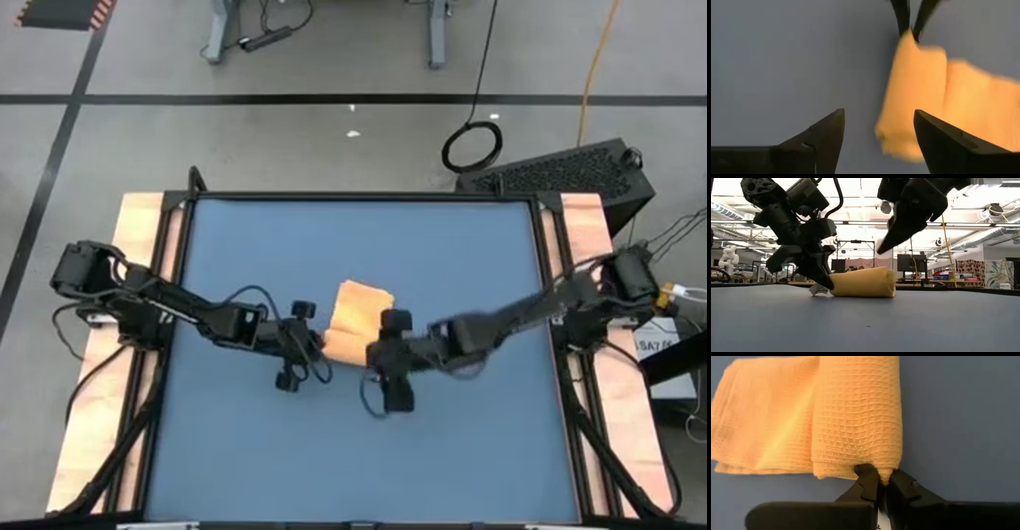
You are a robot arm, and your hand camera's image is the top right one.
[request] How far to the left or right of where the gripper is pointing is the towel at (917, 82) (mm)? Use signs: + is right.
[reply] 48
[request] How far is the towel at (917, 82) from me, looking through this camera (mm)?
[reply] 177
